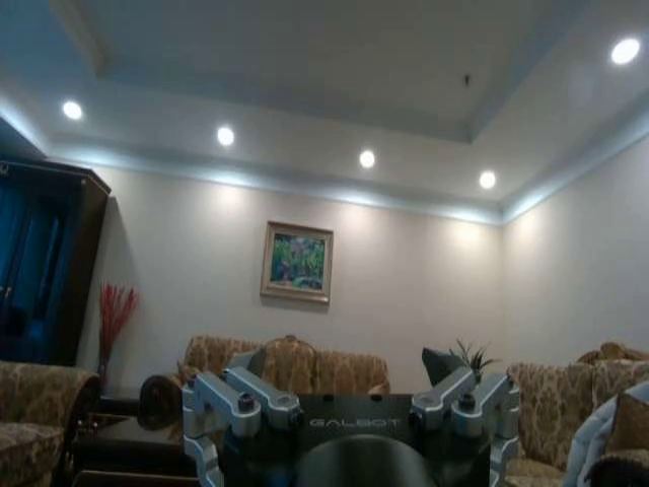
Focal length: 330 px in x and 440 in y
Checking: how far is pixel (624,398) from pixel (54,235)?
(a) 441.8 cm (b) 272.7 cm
(a) 441.8 cm
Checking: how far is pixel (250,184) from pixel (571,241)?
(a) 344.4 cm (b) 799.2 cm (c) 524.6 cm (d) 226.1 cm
(a) 344.4 cm
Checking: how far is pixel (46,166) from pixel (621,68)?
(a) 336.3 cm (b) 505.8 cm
(b) 505.8 cm
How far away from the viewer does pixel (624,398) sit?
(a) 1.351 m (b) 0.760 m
(a) 1.351 m
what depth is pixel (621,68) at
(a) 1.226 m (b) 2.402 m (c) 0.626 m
(b) 2.402 m
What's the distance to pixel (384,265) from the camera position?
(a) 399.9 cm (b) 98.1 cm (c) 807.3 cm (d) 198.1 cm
(a) 399.9 cm
